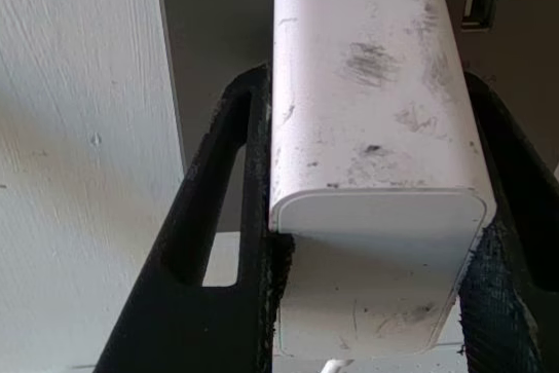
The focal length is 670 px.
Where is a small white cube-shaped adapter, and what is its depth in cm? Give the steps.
Pixel: (383, 198)
Edge pixels: (271, 162), (484, 162)
Apparent size = 484 - 271 = 213 px
True size: about 2.9 cm
Depth = focal length * true size / apparent size = 670 * 2.9 / 213 = 9.1 cm
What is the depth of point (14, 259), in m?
0.170
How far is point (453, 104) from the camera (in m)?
0.097
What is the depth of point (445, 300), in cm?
10.5
